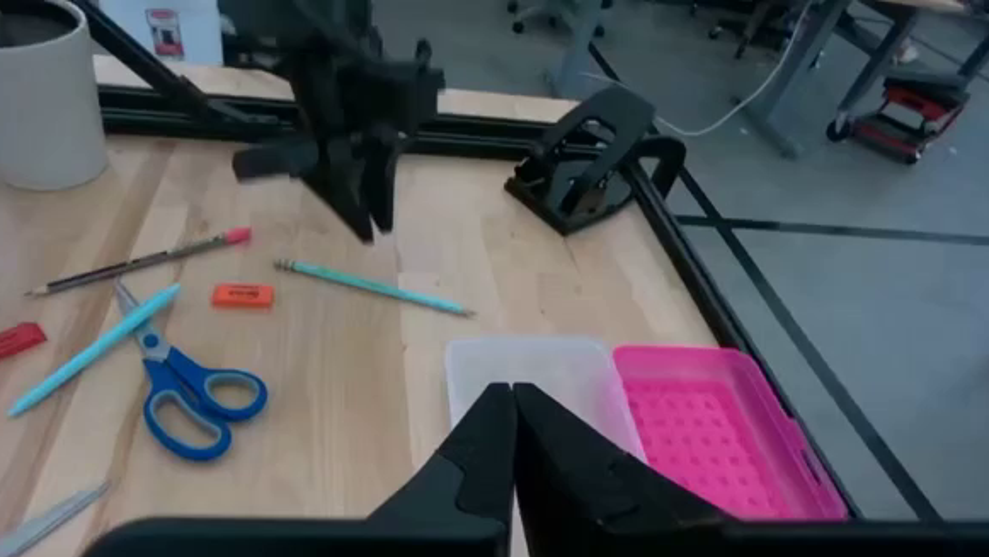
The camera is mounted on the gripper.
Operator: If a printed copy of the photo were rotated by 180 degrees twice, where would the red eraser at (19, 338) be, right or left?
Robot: Left.
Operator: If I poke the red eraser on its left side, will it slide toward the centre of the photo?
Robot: Yes.
